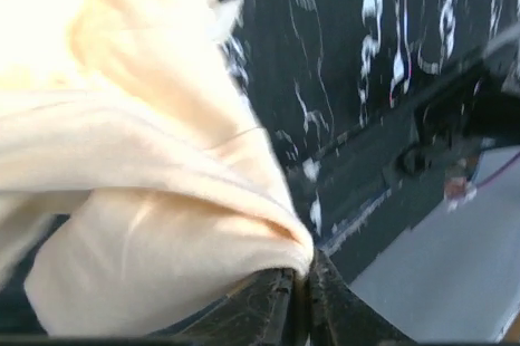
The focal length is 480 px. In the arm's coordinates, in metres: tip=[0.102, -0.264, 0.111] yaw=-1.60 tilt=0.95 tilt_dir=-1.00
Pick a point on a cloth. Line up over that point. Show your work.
Cloth: pixel (45, 101)
Going straight down, the gripper lands at: (125, 181)
Error right in the picture ≈ -0.038 m
Error up in the picture ≈ 0.045 m
Picture right, in the arm's axes = (cos(yaw), sin(yaw)) = (cos(-1.60), sin(-1.60)) = (-0.029, -1.000)
Picture up, in the arm's axes = (-sin(yaw), cos(yaw)) = (1.000, -0.029)
Move = error right × picture right + error up × picture up = -0.038 × (-0.029, -1.000) + 0.045 × (1.000, -0.029) = (0.046, 0.037) m
New position = tip + move = (0.102, -0.264) + (0.046, 0.037) = (0.148, -0.227) m
Distance to move = √(0.046² + 0.037²) = 0.059 m
Already lined up (within 0.02 m)? 0.059 ≥ 0.02, so no
